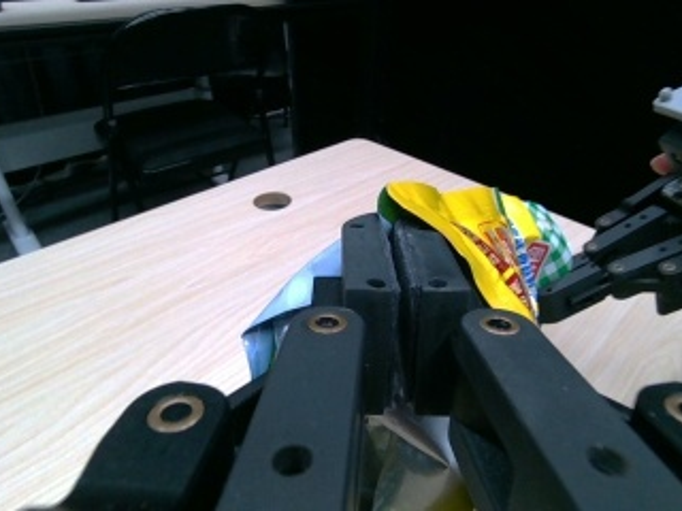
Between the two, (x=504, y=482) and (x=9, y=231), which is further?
(x=9, y=231)

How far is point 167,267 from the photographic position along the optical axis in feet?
1.62

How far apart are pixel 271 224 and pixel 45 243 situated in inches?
54.78

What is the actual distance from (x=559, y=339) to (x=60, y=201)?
1.94 metres

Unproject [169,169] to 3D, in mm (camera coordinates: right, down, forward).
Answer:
(-443, -223, 1209)

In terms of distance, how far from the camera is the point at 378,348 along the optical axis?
8.4 centimetres

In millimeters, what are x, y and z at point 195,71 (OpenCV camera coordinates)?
(-367, -464, 1173)

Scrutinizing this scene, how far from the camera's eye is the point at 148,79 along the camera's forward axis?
110.4cm

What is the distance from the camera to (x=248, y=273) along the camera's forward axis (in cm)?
48.6

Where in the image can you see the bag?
(480, 241)

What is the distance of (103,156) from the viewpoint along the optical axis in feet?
6.48

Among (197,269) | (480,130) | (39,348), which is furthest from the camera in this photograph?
(480,130)

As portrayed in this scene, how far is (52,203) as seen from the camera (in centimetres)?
180.7

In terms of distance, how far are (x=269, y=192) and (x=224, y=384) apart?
12.70 inches

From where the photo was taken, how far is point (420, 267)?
0.09 metres

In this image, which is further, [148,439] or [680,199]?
[680,199]

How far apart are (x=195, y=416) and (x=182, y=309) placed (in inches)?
15.86

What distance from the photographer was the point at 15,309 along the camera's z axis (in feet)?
1.43
